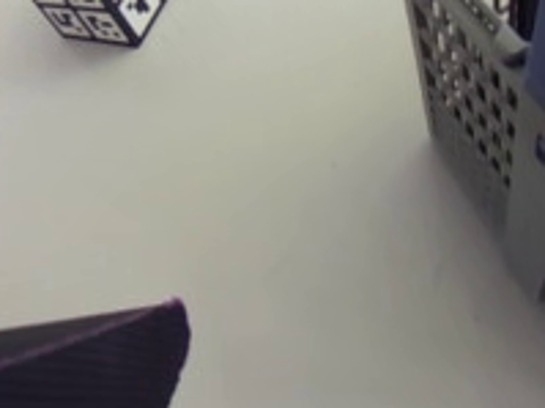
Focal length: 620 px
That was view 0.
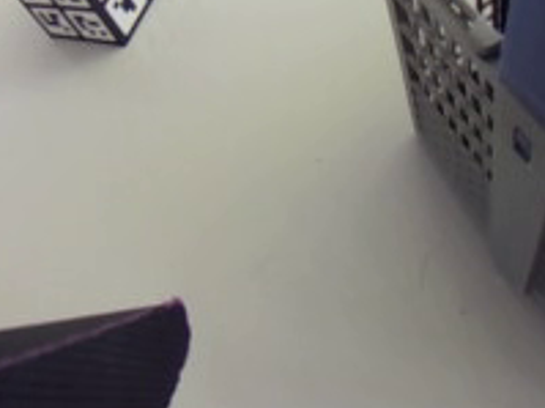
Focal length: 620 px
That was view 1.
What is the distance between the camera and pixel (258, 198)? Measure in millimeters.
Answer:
About 253mm.
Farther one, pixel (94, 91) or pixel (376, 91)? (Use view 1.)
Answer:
Pixel (94, 91).
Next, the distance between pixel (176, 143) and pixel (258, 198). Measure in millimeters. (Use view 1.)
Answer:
About 51mm.
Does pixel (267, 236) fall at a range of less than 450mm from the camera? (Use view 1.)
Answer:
Yes.
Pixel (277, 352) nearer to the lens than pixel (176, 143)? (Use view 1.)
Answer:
Yes.
